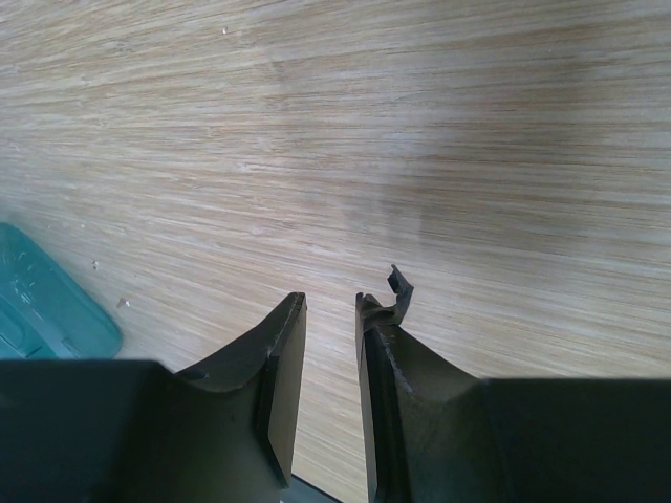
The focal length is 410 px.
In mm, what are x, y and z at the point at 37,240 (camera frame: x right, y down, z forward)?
(-319, -11, 432)

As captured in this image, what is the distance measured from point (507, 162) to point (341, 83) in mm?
58

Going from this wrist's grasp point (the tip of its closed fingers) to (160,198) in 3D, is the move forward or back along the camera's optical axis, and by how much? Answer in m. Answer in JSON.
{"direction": "forward", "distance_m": 0.089}

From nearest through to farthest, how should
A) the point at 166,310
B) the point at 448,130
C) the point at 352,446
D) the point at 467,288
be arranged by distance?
the point at 448,130
the point at 467,288
the point at 352,446
the point at 166,310

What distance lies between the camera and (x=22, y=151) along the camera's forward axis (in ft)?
1.010

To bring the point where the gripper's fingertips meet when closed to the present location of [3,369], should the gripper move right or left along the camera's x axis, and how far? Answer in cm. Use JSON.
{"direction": "left", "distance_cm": 2.5}

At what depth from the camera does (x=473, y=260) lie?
0.479 feet

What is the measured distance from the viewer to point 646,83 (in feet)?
0.299

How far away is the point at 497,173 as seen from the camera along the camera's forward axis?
0.401 ft

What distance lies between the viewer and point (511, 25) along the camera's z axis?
0.322 ft

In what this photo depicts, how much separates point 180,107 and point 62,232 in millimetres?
269

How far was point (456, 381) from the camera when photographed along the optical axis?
2.74 inches

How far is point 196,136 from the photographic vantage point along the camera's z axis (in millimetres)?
187

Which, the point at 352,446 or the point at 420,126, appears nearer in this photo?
the point at 420,126

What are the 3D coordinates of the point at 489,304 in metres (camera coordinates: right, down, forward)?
(0.057, 0.020, 0.154)

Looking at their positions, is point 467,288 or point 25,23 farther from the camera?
point 25,23

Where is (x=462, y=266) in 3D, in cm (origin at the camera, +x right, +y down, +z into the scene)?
(4.6, 0.6, 15.0)

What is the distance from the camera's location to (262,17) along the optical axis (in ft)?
0.434

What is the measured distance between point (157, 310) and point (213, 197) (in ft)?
0.644

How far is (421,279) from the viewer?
0.165 m

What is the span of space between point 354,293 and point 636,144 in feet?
0.409

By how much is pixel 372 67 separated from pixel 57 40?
0.174 meters

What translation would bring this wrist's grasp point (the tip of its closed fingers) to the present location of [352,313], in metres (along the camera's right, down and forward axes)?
(0.011, 0.013, 0.056)

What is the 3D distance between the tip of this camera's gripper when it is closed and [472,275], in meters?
0.053

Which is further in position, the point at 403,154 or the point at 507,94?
the point at 403,154

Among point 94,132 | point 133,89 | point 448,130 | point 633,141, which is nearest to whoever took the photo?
point 633,141

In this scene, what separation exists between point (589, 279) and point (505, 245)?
1.05 inches
